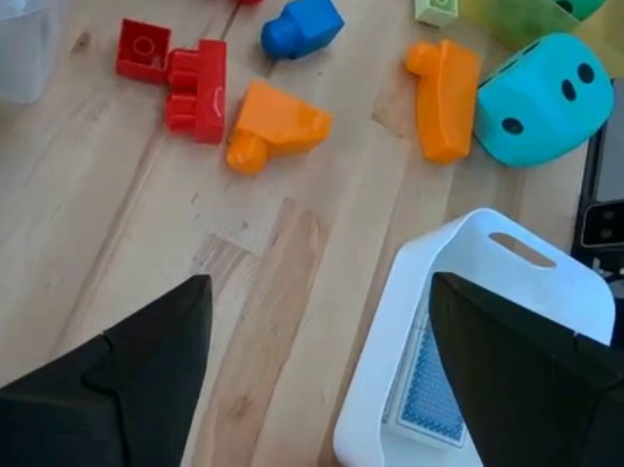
A cursor meant for the blue block located at x=309, y=24 was placed on the red block located at x=195, y=104 by mistake. Which direction, as seen in this photo, corrects it: left or right?
right
If x increases rightward in the image, is the image x of the blue block located at x=309, y=24 minus the image x of the teal die located at x=547, y=90 negative or positive?
negative
Which way should the teal die located at x=547, y=90 slide to reach the nearer side edge of the photo, right or left?
right
Between saying the red block located at x=195, y=104 is on the photo's right and saying it is on the photo's left, which is the mistake, the first or the second?
the first
